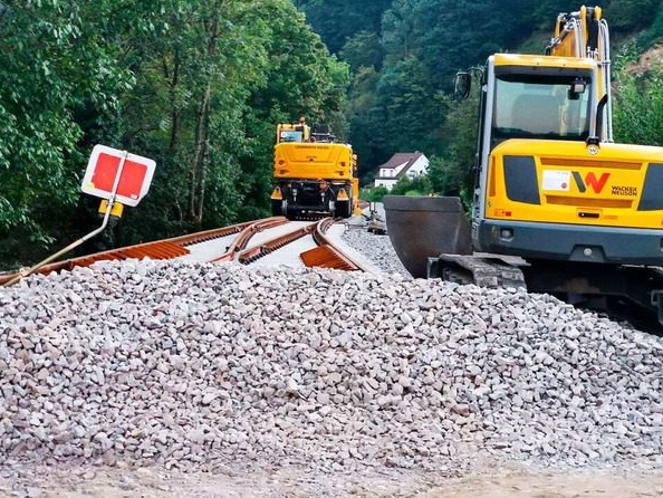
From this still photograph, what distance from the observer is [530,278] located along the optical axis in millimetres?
10722

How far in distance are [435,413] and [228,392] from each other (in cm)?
136

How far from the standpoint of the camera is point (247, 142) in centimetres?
3826

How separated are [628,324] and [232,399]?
20.1 feet

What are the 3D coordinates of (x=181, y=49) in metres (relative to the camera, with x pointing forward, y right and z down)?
(28.48, -4.53, -6.01)

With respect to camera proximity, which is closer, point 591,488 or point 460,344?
point 591,488

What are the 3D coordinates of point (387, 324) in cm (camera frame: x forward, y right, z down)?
(715, 43, 57)

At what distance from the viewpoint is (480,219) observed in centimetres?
1061

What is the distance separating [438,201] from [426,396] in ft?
20.1

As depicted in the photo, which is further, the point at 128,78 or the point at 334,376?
the point at 128,78

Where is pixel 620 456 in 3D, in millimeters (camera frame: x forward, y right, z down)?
(5833, 1773, 1272)

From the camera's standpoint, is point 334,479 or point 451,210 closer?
point 334,479

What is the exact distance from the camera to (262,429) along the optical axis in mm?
5789

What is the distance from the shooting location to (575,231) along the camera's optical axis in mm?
9900

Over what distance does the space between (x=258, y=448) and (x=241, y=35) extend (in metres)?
27.8

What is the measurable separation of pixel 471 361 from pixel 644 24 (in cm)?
7935

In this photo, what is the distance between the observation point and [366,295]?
773 centimetres

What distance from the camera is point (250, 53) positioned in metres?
32.4

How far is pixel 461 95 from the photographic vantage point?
11.4 meters

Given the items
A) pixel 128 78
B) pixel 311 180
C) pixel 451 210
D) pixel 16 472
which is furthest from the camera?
pixel 311 180

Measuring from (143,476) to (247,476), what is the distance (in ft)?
1.86

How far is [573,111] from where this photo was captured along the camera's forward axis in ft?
37.4

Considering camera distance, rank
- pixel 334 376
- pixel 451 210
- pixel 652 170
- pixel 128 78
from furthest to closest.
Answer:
pixel 128 78 > pixel 451 210 > pixel 652 170 > pixel 334 376
